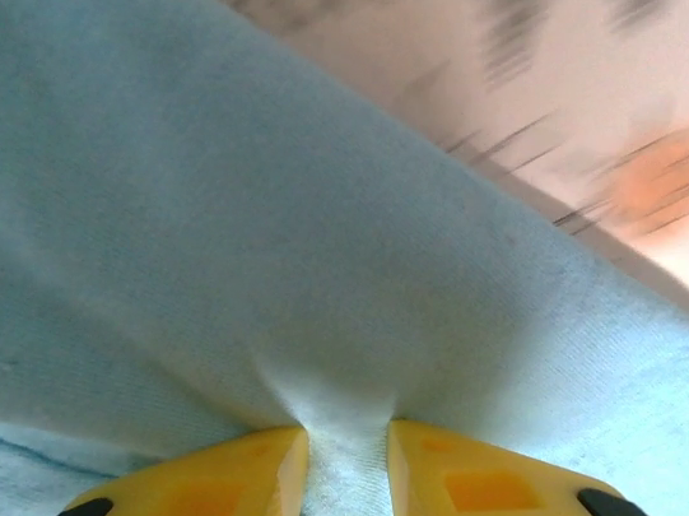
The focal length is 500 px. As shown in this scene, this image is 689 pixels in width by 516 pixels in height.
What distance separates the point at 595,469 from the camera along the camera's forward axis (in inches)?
4.26

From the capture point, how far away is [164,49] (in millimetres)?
62

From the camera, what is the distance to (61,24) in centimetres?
6.0

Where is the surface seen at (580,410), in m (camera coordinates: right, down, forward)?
(0.047, 0.030, 0.099)

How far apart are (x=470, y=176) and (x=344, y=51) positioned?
0.084ft

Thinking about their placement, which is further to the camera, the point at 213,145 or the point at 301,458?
the point at 301,458

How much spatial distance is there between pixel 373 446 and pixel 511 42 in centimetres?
7.4

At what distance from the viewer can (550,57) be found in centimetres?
6.7

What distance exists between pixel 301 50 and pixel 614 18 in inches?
1.64

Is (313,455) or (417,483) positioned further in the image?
(313,455)

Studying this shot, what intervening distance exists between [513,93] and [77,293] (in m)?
0.071

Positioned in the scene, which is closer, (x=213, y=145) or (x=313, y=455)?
(x=213, y=145)

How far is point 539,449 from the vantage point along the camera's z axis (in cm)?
10.3

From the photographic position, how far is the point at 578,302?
87mm

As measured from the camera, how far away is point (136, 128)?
2.56 inches

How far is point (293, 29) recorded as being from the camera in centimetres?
6.0

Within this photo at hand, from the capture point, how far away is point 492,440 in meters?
0.099

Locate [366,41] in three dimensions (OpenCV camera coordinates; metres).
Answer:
(0.003, -0.027, 0.062)

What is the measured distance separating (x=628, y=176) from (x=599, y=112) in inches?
0.48

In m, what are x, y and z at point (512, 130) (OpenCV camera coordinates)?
(0.024, -0.018, 0.070)

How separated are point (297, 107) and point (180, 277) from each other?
31mm
